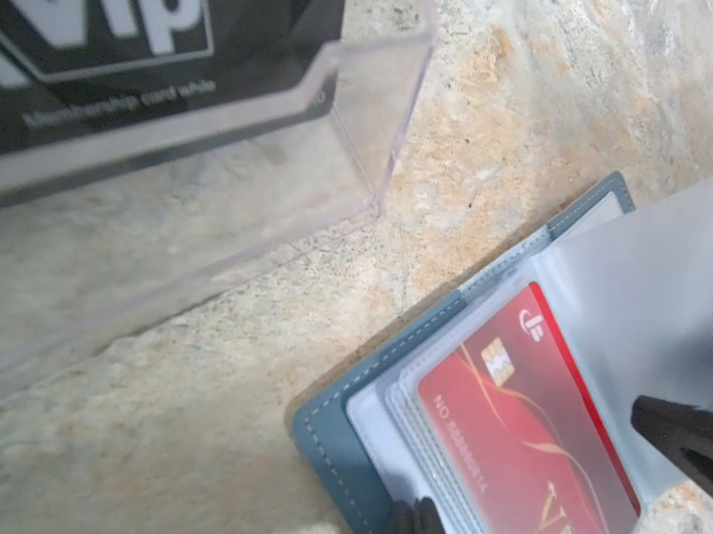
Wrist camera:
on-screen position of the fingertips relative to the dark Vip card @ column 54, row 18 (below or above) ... Below
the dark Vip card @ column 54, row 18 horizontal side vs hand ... Left
